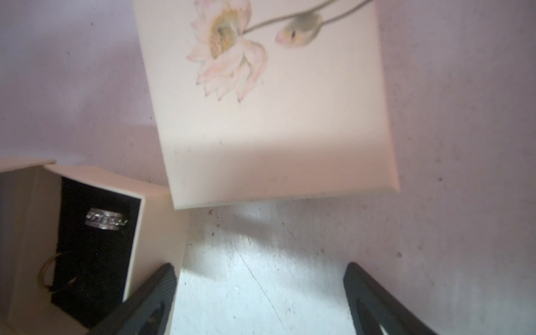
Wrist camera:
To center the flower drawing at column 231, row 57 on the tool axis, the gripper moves 12mm left and 91mm up.
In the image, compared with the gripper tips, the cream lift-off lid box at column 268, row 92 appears higher.
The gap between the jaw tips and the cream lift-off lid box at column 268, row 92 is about 81mm.
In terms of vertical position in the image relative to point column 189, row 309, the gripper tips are further up.
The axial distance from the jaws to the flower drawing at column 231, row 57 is 21mm.
